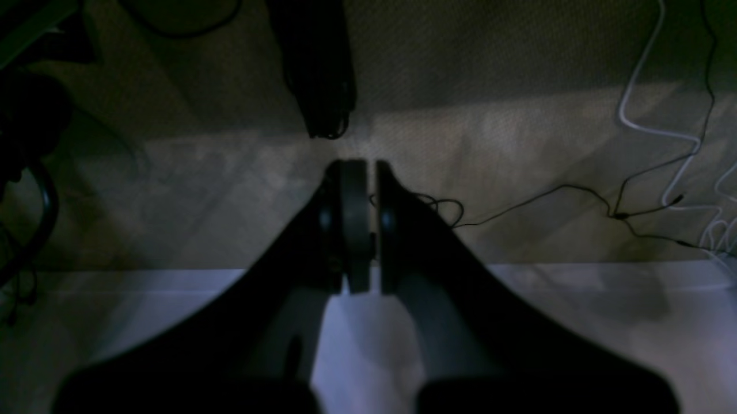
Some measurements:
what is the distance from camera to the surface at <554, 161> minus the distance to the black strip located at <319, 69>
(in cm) 22.3
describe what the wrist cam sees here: A dark gripper with its jaws nearly closed is in front of a dim brownish-grey surface with a pale strip below it, with loose black and white cables on the right and dark objects at the top and left.
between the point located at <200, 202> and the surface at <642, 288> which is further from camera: surface at <642, 288>
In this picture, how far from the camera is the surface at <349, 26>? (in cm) 55.5
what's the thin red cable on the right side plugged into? no red cable there, just white and black ones
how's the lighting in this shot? quite dim, with heavy shadows
